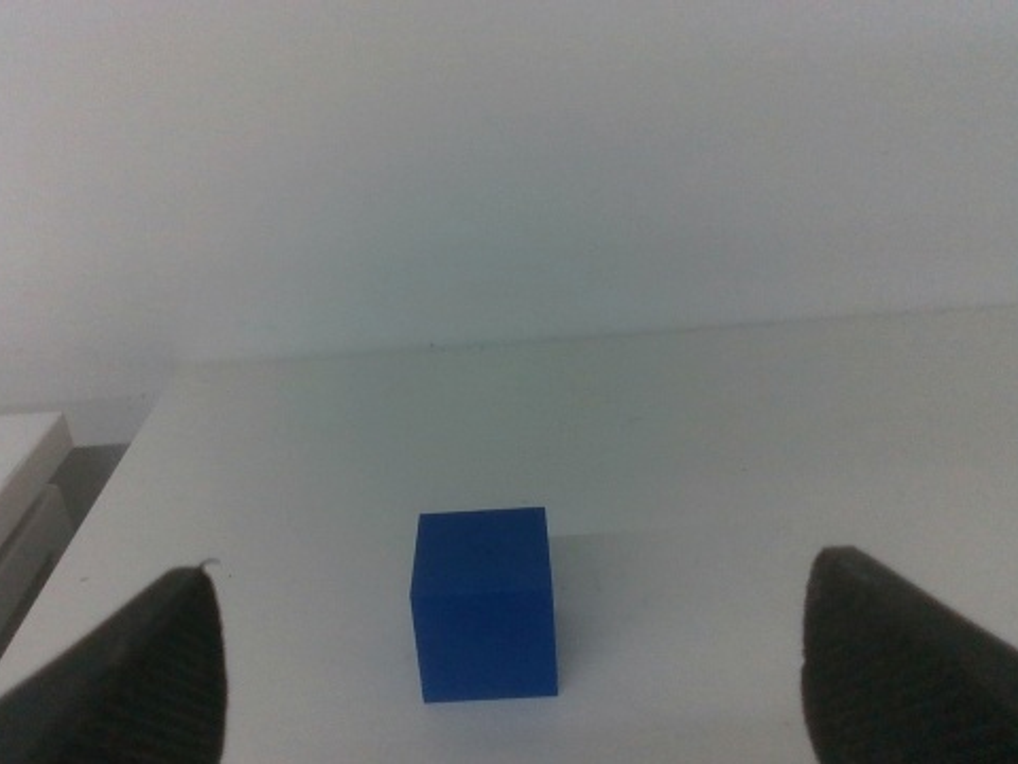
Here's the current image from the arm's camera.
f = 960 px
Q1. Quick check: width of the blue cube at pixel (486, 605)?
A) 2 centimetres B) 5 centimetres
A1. B)

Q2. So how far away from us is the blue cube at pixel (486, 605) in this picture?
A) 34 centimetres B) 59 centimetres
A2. A)

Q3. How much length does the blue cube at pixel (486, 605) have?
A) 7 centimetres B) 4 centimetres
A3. A)

